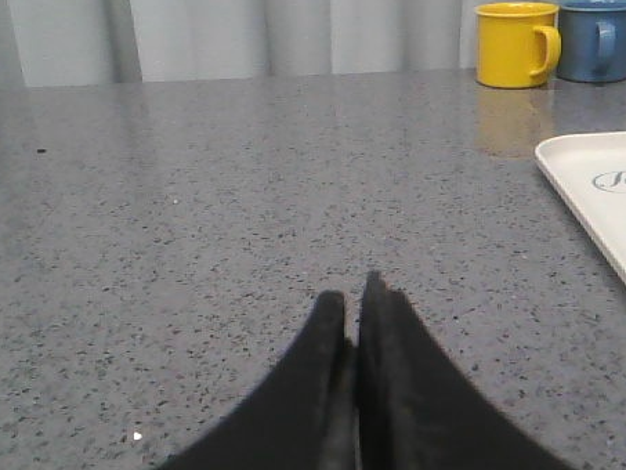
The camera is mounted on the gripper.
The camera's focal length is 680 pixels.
From the camera, how far is the point at 69,286?
(A) 33.3cm
(B) 54.3cm
(A) 33.3cm
How far are the point at 413,324 and the point at 53,259 from each other?
(A) 17.7cm
(B) 29.8cm
(B) 29.8cm
I want to know how far the point at 29,20 is from the point at 69,286.
(A) 44.5cm
(B) 99.5cm
(C) 66.5cm
(D) 148.9cm
(A) 44.5cm
How far is the point at 413,324 from where the picture was taken?
(A) 10.0cm
(B) 19.7cm
(C) 5.1cm
(A) 10.0cm
Give the depth of the point at 22,367 relative to the camera.
(A) 27.8cm
(B) 127.3cm
(C) 13.0cm
(D) 59.4cm
(A) 27.8cm
